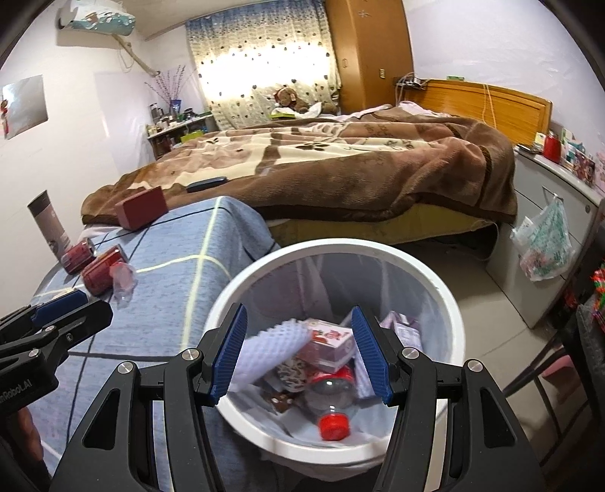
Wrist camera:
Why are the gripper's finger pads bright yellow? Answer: They aren't yellow, they're blue.
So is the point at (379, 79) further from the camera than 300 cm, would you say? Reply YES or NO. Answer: NO
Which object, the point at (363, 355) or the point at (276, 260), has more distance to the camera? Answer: the point at (276, 260)
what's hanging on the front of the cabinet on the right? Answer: A plastic bag
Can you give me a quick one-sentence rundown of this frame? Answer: A black gripper with blue pads is in front of a lined round bin holding trash, beside a cloth-covered table with cans, with a bed and a curtained window behind.
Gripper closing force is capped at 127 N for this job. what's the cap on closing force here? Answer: 127 N
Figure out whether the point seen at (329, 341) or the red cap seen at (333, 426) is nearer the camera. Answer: the red cap
